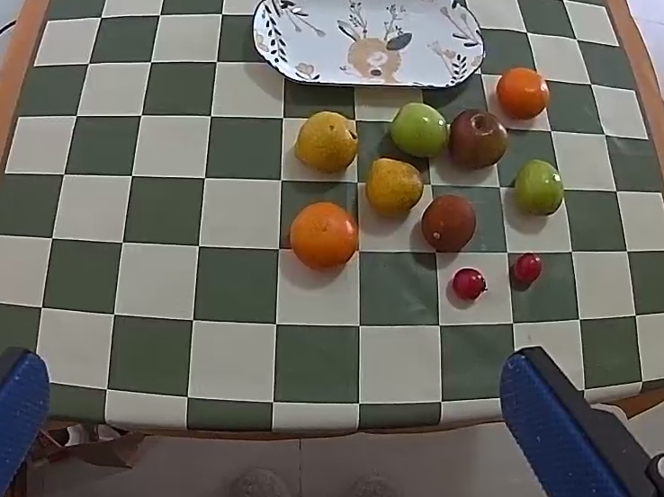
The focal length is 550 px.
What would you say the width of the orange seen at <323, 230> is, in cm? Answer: Just about 6.4 centimetres.
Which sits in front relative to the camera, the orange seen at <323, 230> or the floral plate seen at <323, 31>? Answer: I'd say the orange.
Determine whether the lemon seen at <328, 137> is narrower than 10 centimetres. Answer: Yes.
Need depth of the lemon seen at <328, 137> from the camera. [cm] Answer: 52.5 centimetres or so.
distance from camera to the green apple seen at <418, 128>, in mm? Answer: Approximately 539 millimetres.
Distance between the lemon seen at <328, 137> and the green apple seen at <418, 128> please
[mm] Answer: About 95 millimetres, straight-line.
